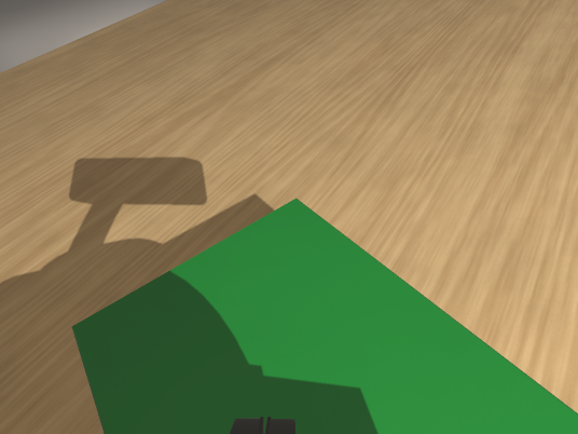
estimated depth of the box at x=318, y=367 ... 0.13 metres
closer one (the surface at x=499, y=118, the surface at x=219, y=321) ... The surface at x=219, y=321
the surface at x=360, y=184 observed depth ... 0.29 metres
the surface at x=372, y=419 depth from viewpoint ... 0.12 metres
